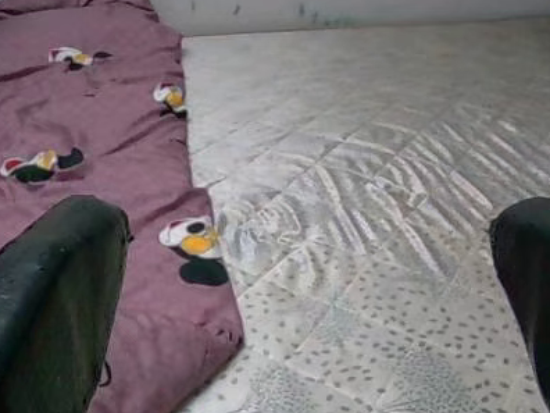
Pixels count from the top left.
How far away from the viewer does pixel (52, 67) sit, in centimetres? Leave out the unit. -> 119
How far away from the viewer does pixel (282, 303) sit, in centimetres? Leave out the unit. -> 64
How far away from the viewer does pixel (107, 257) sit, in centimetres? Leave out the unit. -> 9
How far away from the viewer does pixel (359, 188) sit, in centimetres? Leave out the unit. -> 86
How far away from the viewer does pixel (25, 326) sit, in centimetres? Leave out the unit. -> 6
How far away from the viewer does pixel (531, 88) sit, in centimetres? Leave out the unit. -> 122
